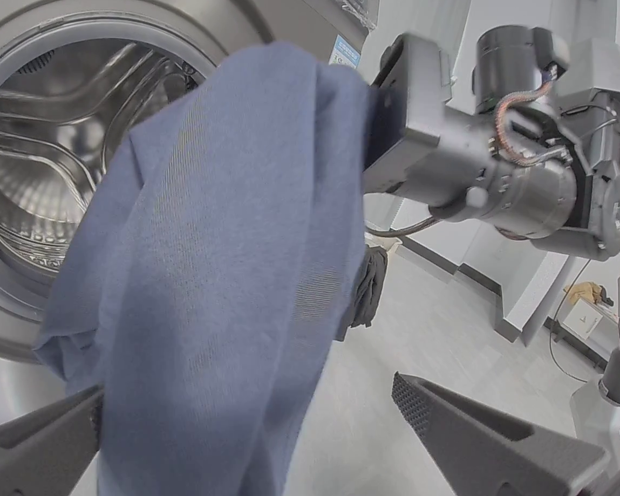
Along the camera's viewing axis, the spot at (359, 21) is 12.8in out.
Along the camera's viewing axis, the spot at (458, 176) is 5.2in out.
Of the spot at (86, 132) and the spot at (454, 53), the more distant from the viewpoint is the spot at (454, 53).
